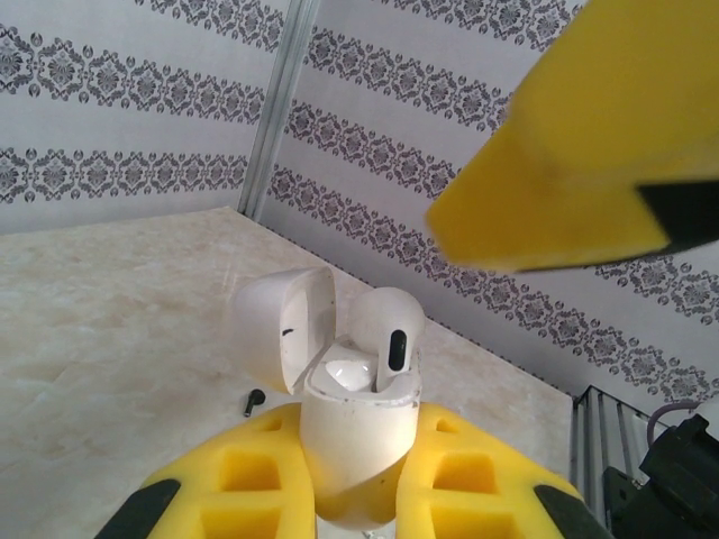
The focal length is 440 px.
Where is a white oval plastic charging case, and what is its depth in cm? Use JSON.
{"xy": [357, 444], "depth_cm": 6.9}
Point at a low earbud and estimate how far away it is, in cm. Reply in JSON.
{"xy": [343, 368], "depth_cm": 8.0}
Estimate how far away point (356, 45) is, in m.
0.783
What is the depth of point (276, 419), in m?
0.082
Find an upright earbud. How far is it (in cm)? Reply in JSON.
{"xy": [391, 337], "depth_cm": 8.5}
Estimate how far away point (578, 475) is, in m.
0.511
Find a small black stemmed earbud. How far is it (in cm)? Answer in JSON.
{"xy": [254, 399], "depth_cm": 42.9}
